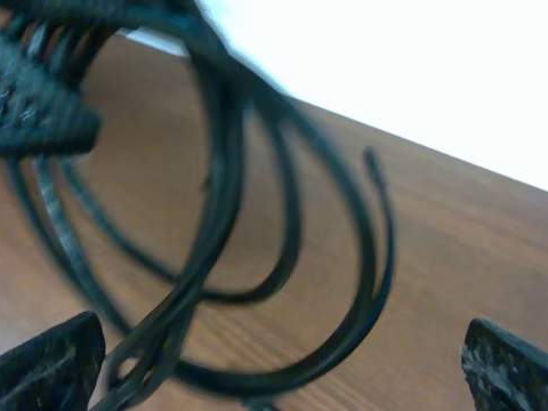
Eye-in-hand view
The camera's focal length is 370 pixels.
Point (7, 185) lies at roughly 563 millimeters from the camera.
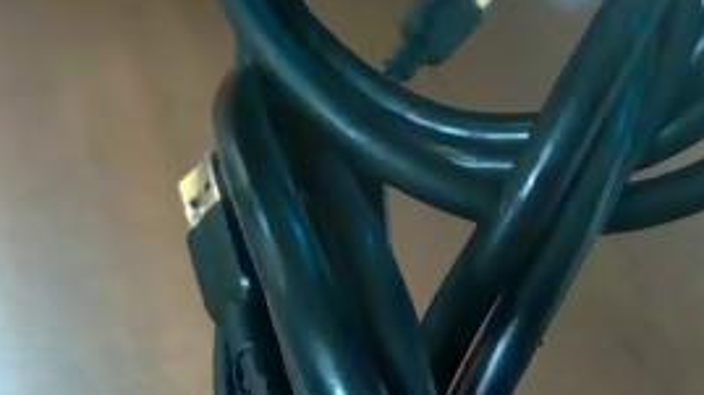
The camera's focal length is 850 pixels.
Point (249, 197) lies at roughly 97 millimeters from the camera.
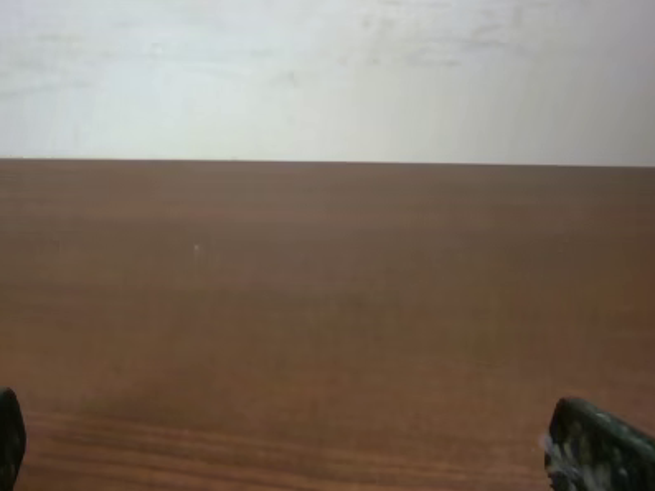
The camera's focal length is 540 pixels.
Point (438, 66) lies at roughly 565 millimeters from the camera.
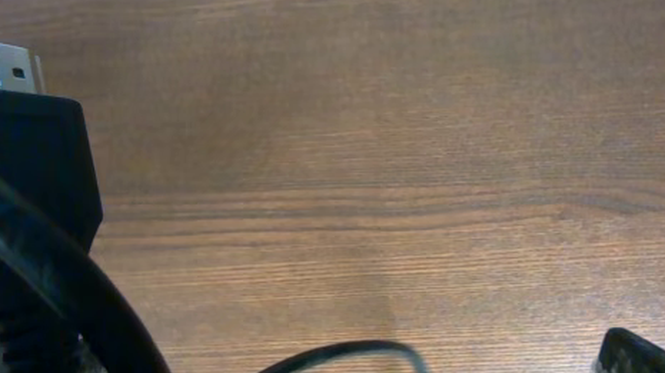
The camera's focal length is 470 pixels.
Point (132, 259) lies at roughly 324 millimeters from the camera.
